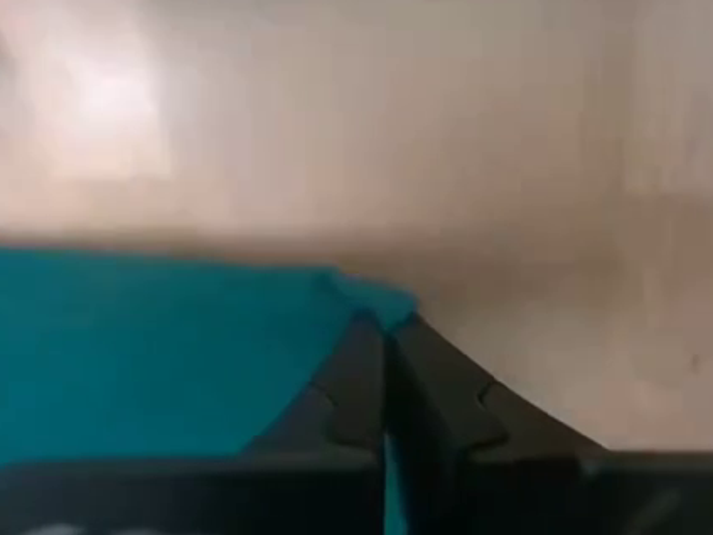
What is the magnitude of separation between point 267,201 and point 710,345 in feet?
0.305

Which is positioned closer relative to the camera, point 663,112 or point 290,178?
point 663,112

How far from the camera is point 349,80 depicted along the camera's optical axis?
0.105m

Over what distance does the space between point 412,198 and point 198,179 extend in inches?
2.13

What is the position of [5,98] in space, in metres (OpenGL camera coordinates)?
(-0.098, 0.047, -0.145)

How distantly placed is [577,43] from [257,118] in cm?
6.5

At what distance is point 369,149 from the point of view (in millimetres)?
110

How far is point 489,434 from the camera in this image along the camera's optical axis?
0.062 meters

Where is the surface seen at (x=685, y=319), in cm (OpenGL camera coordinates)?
(5.9, -0.9, -10.1)

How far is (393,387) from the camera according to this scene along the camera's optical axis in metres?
0.089

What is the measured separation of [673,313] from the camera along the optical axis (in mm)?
101

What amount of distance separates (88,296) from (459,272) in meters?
0.113

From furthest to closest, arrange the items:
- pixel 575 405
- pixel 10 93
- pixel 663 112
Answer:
1. pixel 10 93
2. pixel 575 405
3. pixel 663 112

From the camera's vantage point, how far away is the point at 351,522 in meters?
0.035

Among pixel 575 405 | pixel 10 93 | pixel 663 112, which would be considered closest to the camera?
pixel 663 112

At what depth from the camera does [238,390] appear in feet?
0.500

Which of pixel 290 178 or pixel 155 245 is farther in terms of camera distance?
pixel 155 245

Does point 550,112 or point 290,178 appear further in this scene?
point 290,178

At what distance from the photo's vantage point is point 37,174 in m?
0.152

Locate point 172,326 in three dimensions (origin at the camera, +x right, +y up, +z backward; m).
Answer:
(-0.052, -0.017, -0.153)

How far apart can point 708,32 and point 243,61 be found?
83 mm

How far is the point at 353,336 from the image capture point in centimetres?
9.2

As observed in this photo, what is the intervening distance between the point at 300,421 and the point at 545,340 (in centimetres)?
6.6
